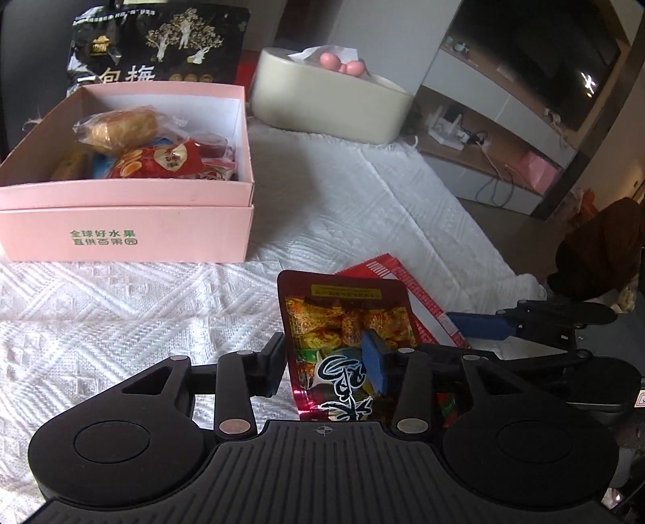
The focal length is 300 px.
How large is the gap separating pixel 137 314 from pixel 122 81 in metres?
0.308

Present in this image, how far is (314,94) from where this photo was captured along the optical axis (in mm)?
349

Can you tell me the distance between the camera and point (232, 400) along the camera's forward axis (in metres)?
0.071

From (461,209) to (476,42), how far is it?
1.342 m

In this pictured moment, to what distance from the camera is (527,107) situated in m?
1.256

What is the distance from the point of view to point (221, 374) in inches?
3.27

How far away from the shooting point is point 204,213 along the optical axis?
0.167 m

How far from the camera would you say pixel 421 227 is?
32.2cm

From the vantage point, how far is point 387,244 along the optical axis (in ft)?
0.912

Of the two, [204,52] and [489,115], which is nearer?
[204,52]

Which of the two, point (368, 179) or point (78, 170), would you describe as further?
point (368, 179)

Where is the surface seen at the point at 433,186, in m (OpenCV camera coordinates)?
(0.165, -0.119, 0.416)

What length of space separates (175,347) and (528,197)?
8.152 ft

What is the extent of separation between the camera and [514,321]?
185 mm

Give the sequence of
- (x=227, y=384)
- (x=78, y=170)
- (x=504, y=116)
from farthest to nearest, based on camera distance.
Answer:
(x=504, y=116), (x=78, y=170), (x=227, y=384)

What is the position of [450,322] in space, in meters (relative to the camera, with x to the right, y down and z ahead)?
(0.095, 0.042, 0.208)

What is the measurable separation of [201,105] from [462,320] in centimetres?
32.7
